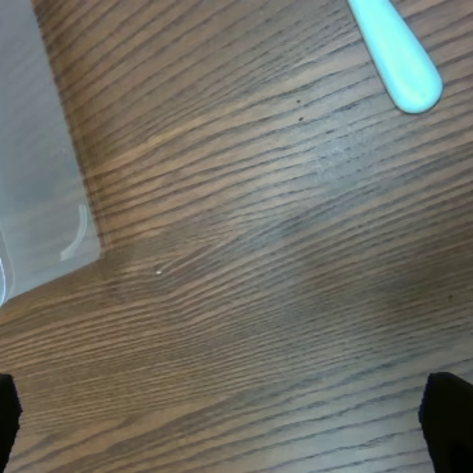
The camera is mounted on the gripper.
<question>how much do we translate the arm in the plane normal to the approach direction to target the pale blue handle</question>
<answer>right: 0.090m, up: 0.060m</answer>
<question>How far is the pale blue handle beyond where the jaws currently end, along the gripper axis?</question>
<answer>0.144m</answer>
